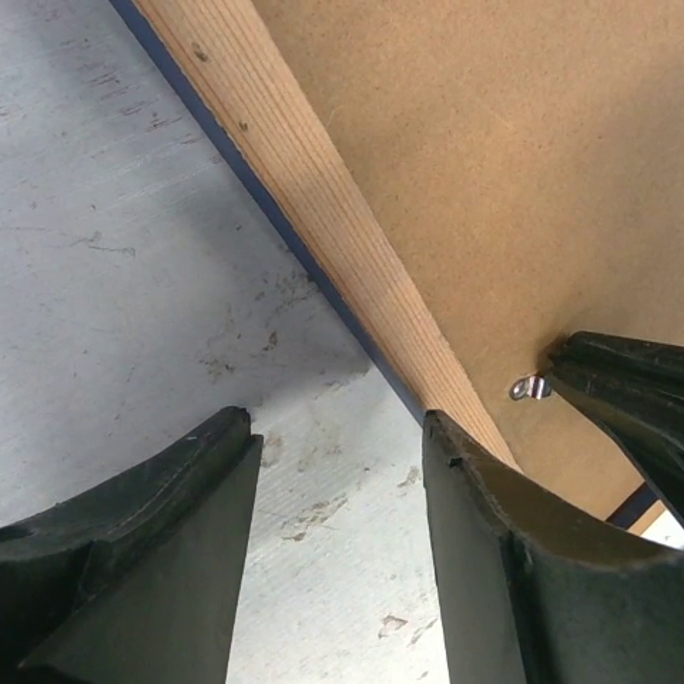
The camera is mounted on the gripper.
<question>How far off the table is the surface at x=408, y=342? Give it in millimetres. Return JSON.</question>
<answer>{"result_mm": 17}</answer>
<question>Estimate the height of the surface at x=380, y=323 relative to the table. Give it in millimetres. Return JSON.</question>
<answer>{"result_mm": 17}</answer>
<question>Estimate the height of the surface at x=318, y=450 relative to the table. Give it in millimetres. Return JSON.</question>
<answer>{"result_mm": 0}</answer>
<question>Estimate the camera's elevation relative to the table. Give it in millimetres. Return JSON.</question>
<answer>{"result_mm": 118}</answer>
